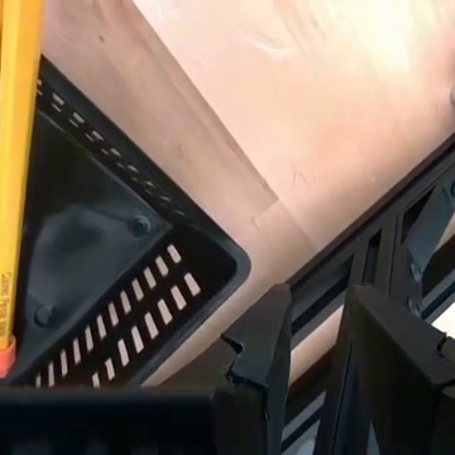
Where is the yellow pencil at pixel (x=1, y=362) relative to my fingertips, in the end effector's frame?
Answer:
Left by 11.9 cm, down by 4.6 cm and forward by 3.2 cm.
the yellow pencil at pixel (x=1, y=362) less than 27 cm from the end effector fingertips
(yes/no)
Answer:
Yes.
